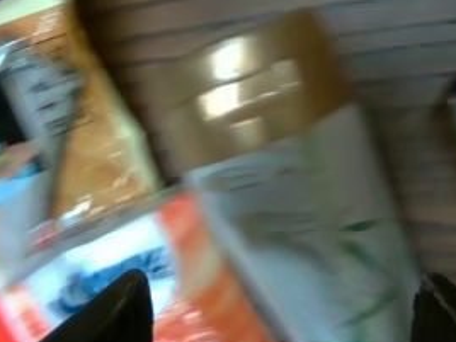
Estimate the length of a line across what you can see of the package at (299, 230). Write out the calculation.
Actual size ≈ 4.0 cm
Edges: (231, 259), (388, 193)
Apparent size = sqrt((388 - 231)^2 + (259 - 193)^2) = 170 px
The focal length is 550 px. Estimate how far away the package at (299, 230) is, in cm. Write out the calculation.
Distance = focal length * actual size / apparent size = 550 * 4.0 / 170 = 12.9 cm
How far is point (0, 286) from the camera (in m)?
0.144
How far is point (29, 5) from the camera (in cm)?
14.4
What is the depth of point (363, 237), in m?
0.122
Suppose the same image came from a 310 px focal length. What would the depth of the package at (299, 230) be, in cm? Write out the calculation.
Distance = focal length * actual size / apparent size = 310 * 4.0 / 170 = 7.3 cm
